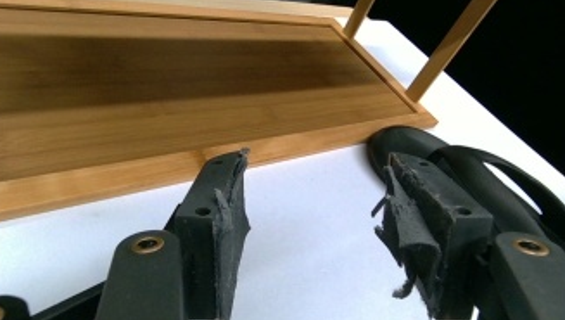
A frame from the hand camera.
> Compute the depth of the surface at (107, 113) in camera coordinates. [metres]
The surface at (107, 113) sits about 0.280 metres away.
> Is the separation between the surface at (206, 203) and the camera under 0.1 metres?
yes
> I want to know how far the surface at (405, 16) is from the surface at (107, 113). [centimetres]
Estimated: 139.0 centimetres.
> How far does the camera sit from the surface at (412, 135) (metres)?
Its depth is about 0.369 metres.
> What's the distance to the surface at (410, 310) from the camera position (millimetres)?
Depth: 264 millimetres.
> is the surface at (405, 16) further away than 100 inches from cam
no
